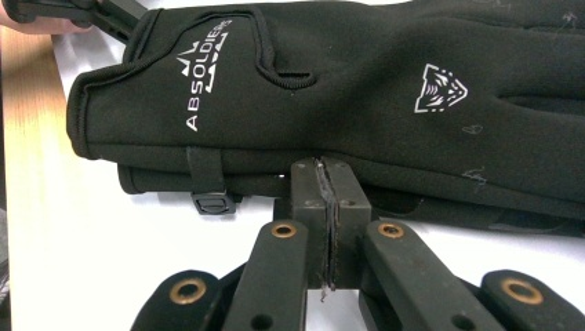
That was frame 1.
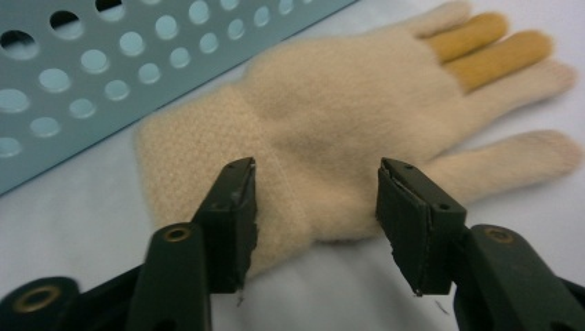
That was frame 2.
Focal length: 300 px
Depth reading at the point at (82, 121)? approx. 0.126 m
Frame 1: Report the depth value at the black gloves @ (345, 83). approx. 0.097 m
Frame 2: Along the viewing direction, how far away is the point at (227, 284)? approx. 0.069 m
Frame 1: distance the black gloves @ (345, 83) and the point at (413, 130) approx. 0.029 m
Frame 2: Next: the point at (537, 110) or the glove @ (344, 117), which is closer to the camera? the glove @ (344, 117)
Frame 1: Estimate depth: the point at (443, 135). approx. 0.105 m
